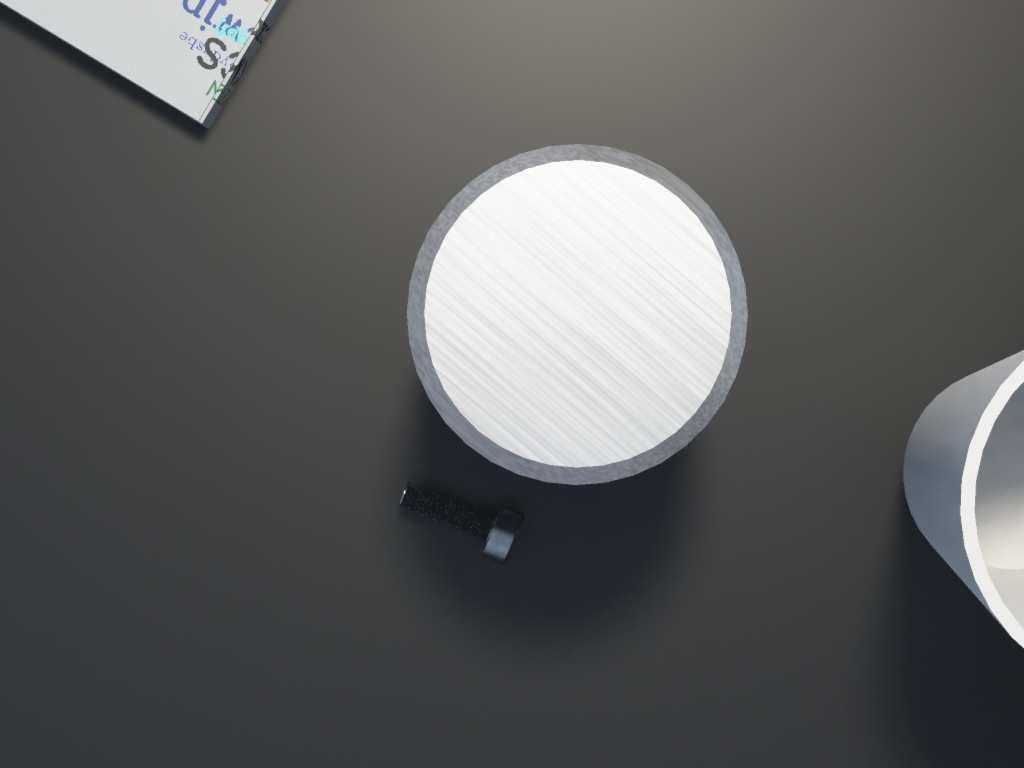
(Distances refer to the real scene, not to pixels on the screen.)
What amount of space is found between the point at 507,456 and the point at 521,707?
132mm

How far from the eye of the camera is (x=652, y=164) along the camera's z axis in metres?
0.388

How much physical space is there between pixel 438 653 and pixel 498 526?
0.140ft

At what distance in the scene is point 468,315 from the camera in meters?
0.385

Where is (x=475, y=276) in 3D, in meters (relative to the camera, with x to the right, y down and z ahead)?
(-0.008, -0.023, 0.385)

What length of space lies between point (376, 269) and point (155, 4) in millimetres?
92

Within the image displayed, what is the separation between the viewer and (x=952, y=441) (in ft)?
1.342

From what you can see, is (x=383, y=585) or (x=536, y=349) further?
(x=383, y=585)

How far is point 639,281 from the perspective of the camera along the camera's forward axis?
1.262ft

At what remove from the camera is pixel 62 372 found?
495mm

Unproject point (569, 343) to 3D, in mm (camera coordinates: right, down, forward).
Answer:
(12, -9, 385)

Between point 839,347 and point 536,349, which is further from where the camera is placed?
point 839,347

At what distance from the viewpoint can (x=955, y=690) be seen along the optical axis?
1.626ft

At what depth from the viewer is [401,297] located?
495 millimetres

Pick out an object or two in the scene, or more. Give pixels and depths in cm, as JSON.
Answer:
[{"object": "can", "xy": [577, 314], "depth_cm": 38.5}]

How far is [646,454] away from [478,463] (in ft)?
0.381

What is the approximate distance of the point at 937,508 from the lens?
0.423 m
